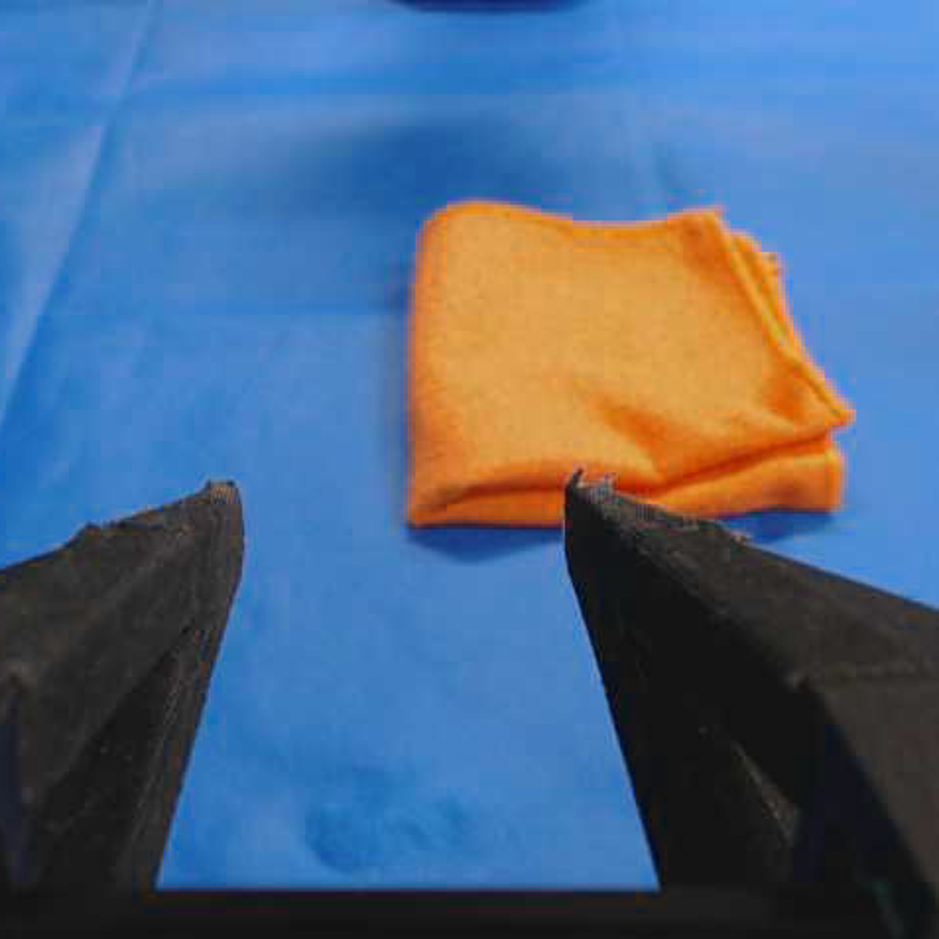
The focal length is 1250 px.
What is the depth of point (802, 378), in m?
0.435
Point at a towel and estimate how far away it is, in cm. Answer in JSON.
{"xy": [630, 353], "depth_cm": 46.2}
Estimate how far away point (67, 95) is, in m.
0.675
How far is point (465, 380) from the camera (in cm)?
44.5
